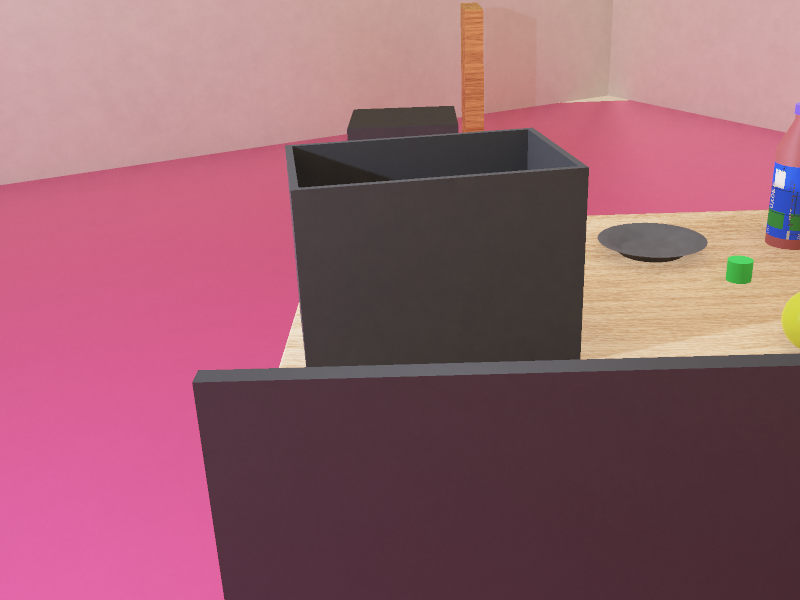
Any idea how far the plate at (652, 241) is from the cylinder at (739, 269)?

roughly 0.181 m

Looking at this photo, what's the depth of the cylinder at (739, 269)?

roughly 1.152 m

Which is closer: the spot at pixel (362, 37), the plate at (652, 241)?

the plate at (652, 241)

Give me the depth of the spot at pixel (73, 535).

roughly 1.696 m

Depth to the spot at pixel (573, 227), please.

roughly 0.909 m

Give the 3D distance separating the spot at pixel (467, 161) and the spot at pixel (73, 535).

roughly 1.136 m

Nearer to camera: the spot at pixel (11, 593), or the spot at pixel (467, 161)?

the spot at pixel (467, 161)

